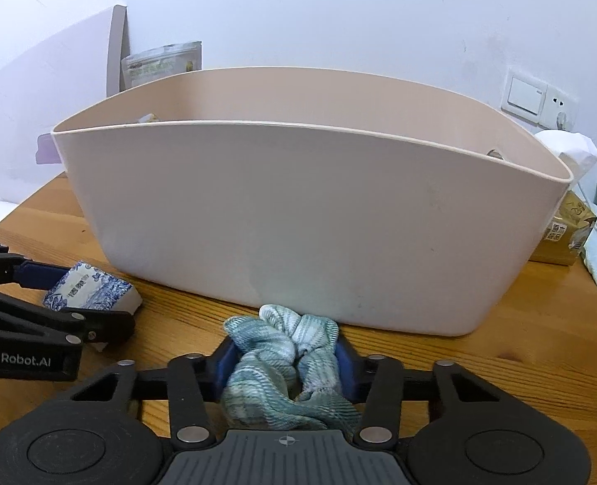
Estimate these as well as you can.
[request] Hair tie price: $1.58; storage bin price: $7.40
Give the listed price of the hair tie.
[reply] $1.58
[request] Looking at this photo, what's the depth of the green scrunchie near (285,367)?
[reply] 113 mm
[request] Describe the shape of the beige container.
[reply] It is wide with an open top, and its sides taper inward toward the base.
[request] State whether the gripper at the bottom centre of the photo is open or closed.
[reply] The gripper is partly open, with its jaws on either side of the bunched fabric.
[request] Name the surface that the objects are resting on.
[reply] A wooden tabletop
